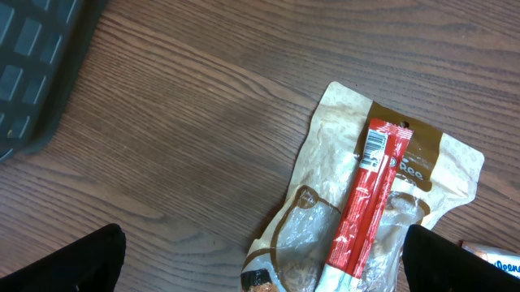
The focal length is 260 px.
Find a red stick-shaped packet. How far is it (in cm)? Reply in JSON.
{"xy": [388, 137], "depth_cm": 21.2}
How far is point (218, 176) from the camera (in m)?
0.256
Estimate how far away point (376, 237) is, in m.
0.222
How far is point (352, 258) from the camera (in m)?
0.207
